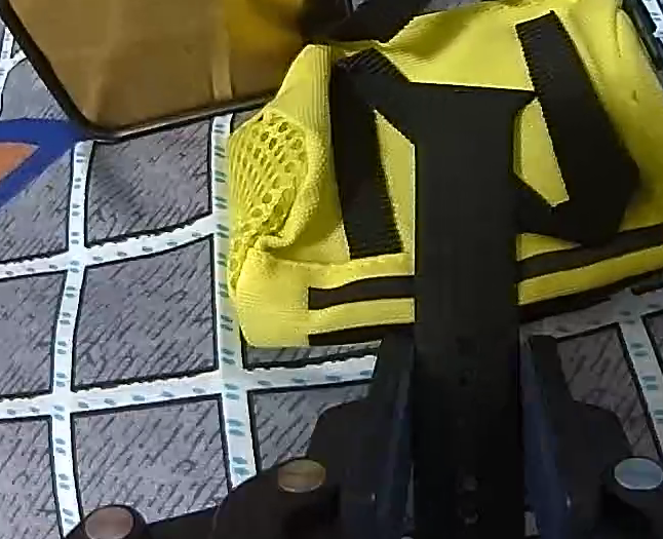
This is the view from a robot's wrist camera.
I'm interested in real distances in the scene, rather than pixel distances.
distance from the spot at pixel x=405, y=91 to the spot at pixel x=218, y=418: 3 in
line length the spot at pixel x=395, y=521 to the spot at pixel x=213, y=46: 5 in
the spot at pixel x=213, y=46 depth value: 6 in
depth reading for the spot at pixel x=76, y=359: 5 in
